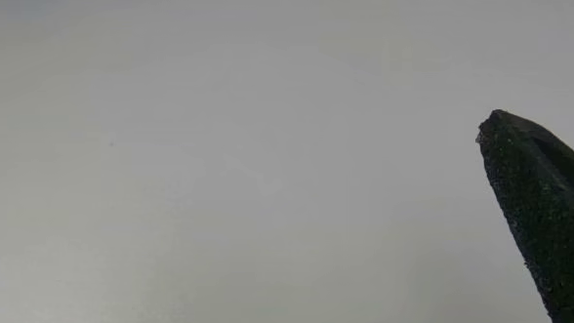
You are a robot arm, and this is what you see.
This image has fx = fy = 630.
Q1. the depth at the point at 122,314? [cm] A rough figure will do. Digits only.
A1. 24

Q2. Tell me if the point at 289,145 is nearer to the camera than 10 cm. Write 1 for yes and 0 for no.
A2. 0

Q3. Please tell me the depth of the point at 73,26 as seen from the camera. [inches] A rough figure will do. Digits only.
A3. 16

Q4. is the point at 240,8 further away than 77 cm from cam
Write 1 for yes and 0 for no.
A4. 0

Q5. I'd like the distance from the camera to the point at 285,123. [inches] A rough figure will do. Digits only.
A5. 13

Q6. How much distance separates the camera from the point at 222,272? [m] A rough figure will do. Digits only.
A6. 0.26

